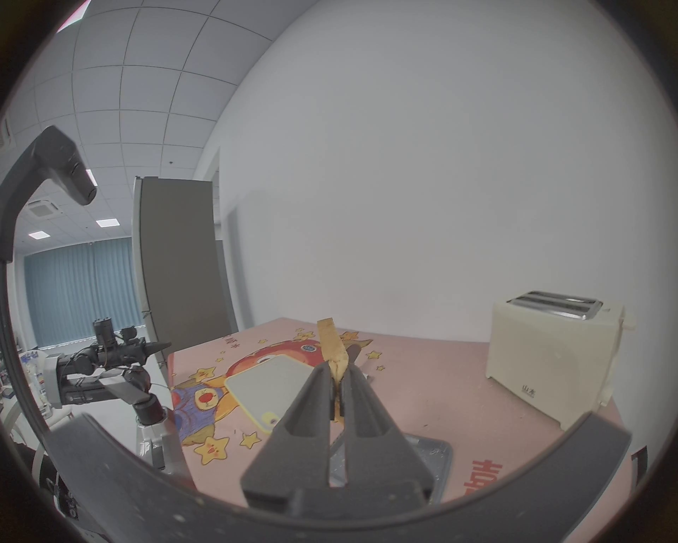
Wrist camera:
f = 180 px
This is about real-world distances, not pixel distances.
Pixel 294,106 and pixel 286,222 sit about 24.1 in from each other.
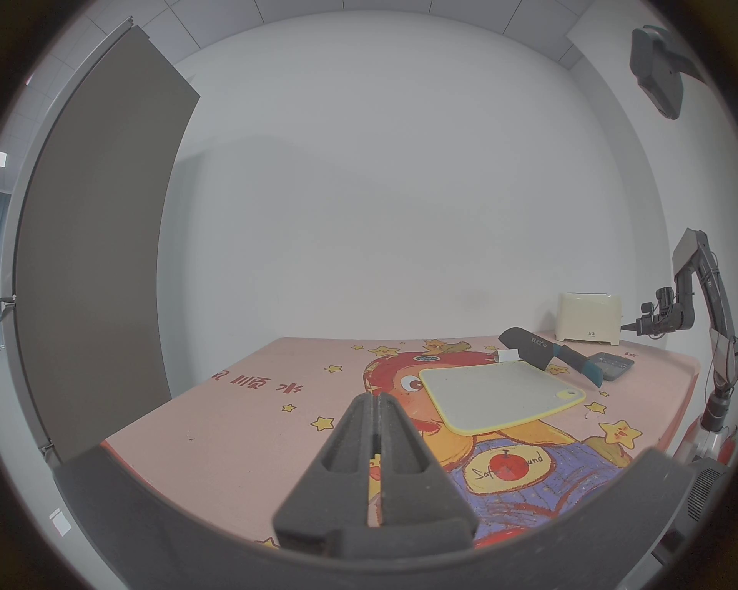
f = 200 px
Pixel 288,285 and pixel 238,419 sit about 18.8 in from each other.
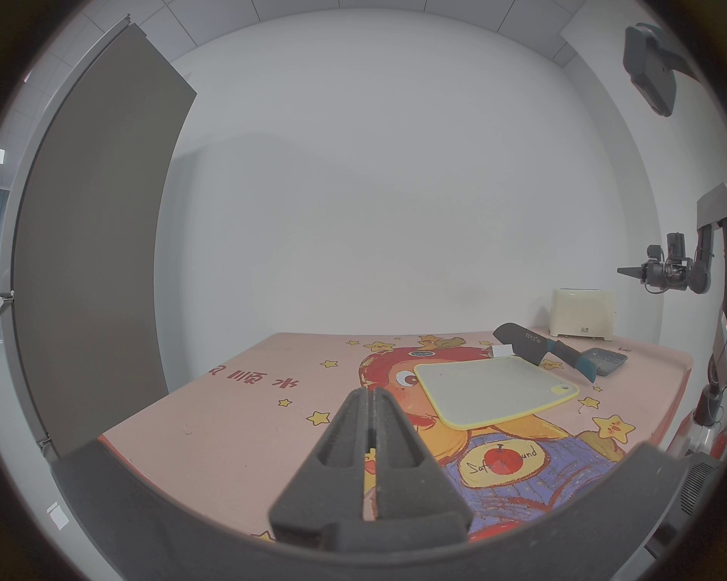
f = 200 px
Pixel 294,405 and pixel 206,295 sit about 25.5 in from each other.
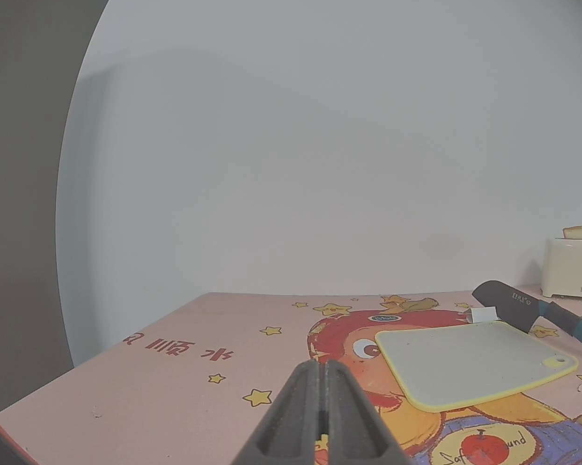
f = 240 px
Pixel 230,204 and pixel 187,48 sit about 22.4 in from each other.
